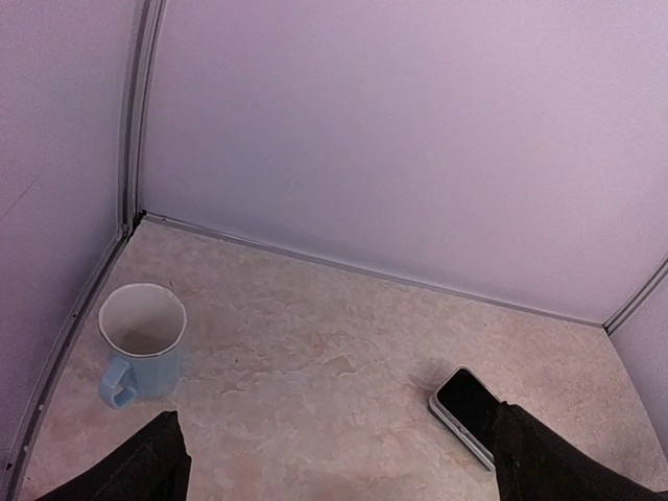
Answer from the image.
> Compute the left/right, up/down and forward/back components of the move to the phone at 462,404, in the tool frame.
right by 16.5cm; down by 27.9cm; forward by 23.6cm
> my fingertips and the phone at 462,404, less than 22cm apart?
no
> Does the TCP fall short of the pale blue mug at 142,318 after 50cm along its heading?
no
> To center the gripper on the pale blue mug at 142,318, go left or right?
left
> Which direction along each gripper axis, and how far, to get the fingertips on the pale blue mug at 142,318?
left by 19.5cm; down by 12.2cm; forward by 21.0cm
